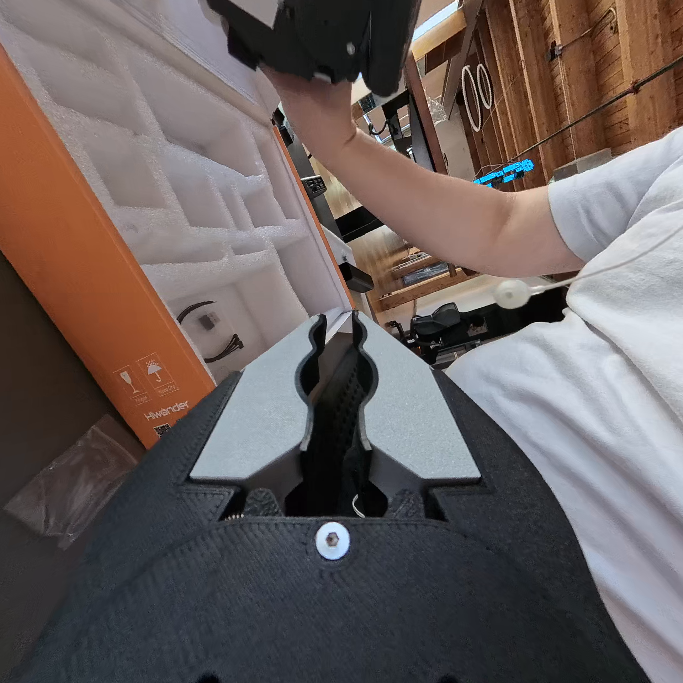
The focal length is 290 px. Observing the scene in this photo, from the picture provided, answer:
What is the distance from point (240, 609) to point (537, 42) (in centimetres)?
721.2

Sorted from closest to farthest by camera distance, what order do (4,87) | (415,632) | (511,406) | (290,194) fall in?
(415,632)
(4,87)
(511,406)
(290,194)

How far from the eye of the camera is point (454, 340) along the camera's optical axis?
4.18 metres

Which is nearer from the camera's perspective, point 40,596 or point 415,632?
point 415,632

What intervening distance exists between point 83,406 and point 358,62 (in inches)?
11.69

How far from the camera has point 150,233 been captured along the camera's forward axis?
184 millimetres

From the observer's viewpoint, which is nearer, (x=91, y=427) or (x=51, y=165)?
(x=51, y=165)

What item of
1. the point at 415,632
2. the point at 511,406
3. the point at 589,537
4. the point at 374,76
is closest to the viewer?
the point at 415,632

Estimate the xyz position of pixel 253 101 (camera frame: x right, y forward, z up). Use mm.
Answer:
(-109, 358, 299)

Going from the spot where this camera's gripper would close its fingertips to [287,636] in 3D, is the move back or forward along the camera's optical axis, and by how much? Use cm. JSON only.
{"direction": "back", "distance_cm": 11.2}

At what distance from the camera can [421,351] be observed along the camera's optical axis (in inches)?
172.67

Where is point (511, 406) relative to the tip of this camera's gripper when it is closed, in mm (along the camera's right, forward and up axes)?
(152, 103, -73)

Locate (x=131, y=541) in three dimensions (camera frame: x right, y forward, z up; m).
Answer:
(-0.040, 0.054, -0.038)

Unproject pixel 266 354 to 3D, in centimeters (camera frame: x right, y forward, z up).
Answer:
(-2.7, 10.4, -0.5)

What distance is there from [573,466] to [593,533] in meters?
0.04

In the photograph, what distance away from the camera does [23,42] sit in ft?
0.47

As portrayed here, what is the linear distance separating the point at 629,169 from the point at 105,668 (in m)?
0.49

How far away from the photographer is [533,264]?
1.307ft

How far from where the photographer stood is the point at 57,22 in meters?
0.17

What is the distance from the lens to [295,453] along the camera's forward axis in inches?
2.74

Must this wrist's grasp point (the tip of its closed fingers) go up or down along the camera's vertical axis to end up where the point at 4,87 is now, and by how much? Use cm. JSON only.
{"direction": "up", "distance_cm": 9.9}

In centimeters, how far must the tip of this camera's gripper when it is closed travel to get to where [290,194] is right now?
33.0

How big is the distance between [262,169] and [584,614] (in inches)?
16.20

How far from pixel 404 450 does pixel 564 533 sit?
0.03 metres

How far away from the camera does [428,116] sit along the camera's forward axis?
95.2cm

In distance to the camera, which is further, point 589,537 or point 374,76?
point 374,76

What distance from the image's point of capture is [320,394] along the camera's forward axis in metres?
0.45
